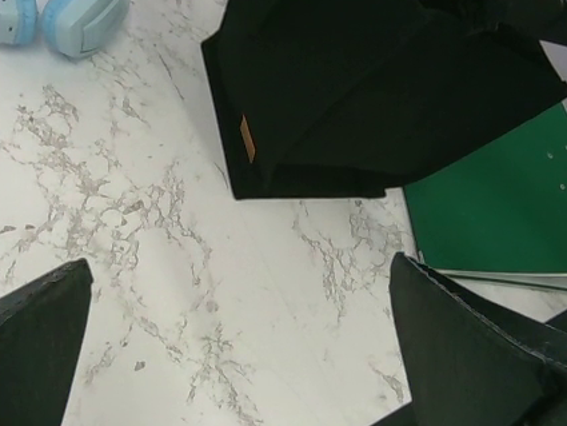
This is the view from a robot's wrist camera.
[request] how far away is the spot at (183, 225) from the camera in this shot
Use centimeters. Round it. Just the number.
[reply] 56
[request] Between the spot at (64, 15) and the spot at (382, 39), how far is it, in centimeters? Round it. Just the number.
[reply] 35
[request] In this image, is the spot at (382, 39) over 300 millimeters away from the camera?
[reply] yes
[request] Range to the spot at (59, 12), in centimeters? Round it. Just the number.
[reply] 55
